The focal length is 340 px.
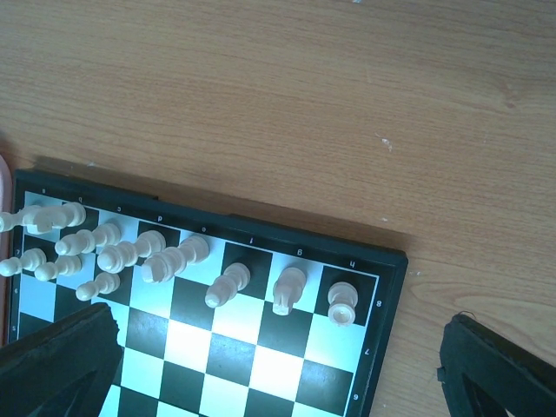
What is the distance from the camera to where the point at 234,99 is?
0.220m

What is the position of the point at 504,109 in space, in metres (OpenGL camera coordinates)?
(0.125, 0.055, -0.187)

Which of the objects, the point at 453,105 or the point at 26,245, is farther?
the point at 26,245

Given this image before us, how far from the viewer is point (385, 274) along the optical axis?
7.74 inches

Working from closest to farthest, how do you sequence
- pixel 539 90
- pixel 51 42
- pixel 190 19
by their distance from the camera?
1. pixel 539 90
2. pixel 190 19
3. pixel 51 42

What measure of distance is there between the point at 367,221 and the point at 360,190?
0.76 inches

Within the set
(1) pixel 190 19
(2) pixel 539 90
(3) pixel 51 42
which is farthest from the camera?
(3) pixel 51 42

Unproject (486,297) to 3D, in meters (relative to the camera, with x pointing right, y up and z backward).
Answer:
(0.124, -0.053, -0.201)

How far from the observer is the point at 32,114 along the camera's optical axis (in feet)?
0.843

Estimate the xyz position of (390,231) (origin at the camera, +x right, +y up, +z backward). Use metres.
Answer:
(0.069, -0.014, -0.209)

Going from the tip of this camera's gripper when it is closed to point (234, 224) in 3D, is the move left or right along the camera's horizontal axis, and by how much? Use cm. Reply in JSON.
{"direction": "left", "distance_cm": 2.8}

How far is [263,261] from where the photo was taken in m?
0.212

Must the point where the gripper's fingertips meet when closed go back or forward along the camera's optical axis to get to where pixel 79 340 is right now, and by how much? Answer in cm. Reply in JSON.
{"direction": "back", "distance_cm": 2.0}

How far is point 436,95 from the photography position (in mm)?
194

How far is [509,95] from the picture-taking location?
18.6 centimetres

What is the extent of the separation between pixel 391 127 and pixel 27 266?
0.264 meters

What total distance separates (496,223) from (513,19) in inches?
4.38

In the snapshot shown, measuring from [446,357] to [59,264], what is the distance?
0.789 feet

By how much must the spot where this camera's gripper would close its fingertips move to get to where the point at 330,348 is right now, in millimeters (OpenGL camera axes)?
(31, -53, -114)

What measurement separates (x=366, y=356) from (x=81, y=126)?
25.3cm

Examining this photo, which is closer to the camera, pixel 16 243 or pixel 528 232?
pixel 528 232

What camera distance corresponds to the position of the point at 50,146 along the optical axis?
256 millimetres

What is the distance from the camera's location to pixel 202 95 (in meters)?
0.225

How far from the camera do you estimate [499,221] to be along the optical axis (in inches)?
7.65

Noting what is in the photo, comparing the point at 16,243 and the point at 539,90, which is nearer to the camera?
the point at 539,90

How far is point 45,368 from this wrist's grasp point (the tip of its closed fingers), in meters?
0.055

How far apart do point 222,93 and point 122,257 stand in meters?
0.119
